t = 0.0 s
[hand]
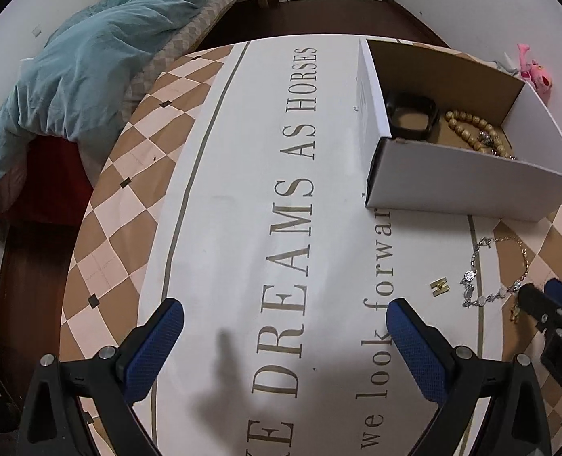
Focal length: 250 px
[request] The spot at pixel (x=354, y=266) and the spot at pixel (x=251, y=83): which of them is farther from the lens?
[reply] spot at pixel (x=251, y=83)
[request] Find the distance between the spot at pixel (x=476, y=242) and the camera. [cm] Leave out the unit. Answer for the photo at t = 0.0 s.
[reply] 14.0
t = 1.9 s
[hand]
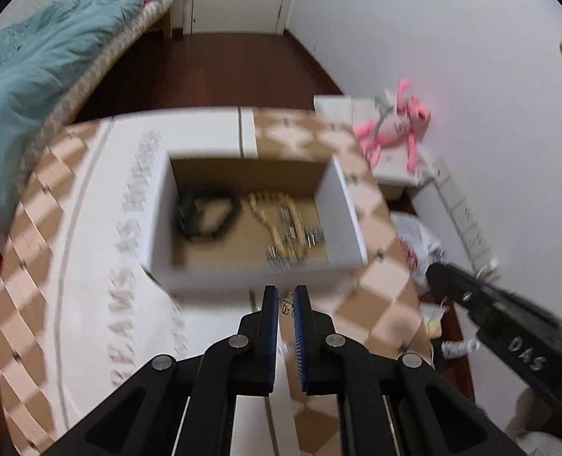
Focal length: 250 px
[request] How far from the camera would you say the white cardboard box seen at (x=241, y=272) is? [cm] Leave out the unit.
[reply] 18.0
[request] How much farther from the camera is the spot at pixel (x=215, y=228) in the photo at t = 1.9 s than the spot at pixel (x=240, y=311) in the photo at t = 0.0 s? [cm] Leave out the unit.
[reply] 9.8
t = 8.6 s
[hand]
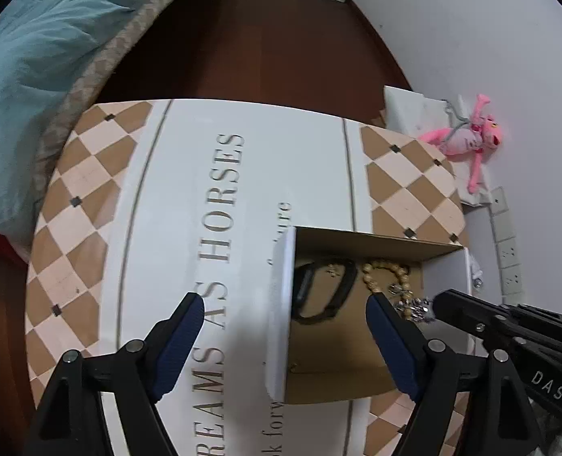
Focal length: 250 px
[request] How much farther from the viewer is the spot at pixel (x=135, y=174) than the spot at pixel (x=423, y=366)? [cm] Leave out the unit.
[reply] 16.2
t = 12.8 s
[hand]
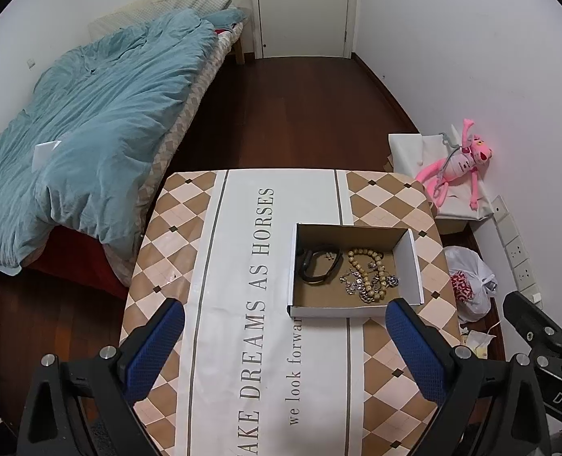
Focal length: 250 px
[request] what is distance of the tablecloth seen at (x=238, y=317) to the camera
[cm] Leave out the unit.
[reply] 34.6
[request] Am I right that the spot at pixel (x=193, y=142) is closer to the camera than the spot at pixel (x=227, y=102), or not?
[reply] Yes.
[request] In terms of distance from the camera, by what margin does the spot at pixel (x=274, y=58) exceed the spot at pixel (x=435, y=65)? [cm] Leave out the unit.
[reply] 113.5
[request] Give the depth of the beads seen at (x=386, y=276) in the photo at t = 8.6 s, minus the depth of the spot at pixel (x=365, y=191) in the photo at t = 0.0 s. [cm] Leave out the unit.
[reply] 7.0
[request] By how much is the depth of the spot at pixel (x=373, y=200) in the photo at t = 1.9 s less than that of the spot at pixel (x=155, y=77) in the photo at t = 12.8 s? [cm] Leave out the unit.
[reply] 26.0
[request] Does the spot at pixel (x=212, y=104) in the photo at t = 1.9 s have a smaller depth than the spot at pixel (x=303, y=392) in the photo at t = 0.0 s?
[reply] No.
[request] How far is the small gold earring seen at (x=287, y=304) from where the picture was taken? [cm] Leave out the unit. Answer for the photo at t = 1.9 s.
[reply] 23.8
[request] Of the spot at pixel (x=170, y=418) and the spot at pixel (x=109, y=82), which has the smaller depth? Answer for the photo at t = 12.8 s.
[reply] spot at pixel (x=170, y=418)
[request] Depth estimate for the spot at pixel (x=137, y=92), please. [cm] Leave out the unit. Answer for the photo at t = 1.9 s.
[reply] 104.3
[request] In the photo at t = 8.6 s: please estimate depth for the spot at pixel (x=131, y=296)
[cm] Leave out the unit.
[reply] 19.0
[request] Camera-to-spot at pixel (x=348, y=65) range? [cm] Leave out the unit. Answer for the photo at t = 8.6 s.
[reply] 105.2
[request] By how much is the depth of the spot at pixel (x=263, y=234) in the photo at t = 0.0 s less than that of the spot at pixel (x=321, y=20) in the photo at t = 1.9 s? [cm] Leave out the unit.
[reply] 103.6
